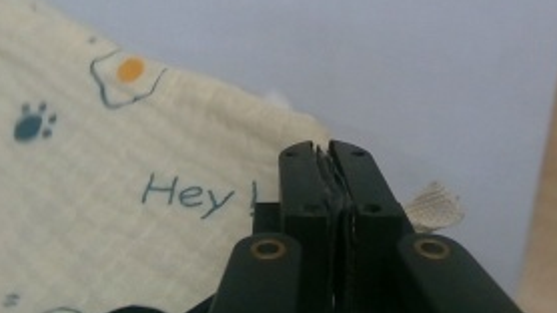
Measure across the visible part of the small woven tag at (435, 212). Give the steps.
True size ≈ 1.1 cm
Edge pixels: (420, 192), (445, 226)
Size in pixels = √((445 - 420)² + (226 - 192)²) = 42 px
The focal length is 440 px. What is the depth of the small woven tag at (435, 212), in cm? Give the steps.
Distance = focal length × true size / size in pixels = 440 × 1.1 / 42 = 11.5 cm
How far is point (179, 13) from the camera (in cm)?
17.9
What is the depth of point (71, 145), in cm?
14.3
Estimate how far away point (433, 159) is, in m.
0.139
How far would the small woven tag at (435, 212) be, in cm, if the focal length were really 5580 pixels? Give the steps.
Distance = focal length × true size / size in pixels = 5580 × 1.1 / 42 = 146.1 cm
